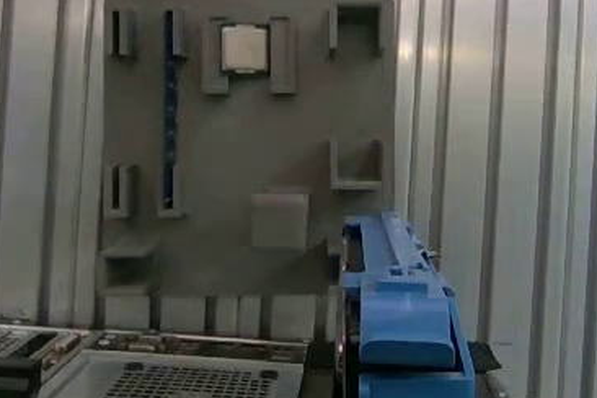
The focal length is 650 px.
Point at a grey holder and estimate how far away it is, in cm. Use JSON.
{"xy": [252, 100], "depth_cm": 46.4}
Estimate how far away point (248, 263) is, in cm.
46.2
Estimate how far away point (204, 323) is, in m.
0.47
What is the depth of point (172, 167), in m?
0.44
